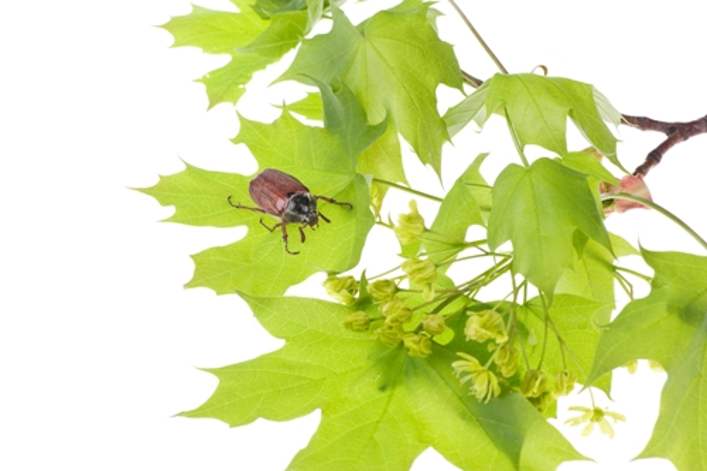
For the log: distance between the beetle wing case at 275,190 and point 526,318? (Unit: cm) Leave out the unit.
7.8
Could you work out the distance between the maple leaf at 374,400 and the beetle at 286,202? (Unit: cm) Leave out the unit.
6.0
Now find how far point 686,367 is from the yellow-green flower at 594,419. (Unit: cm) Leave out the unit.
2.9
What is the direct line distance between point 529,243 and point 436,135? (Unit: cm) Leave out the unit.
6.2
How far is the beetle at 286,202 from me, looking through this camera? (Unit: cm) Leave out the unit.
37.3
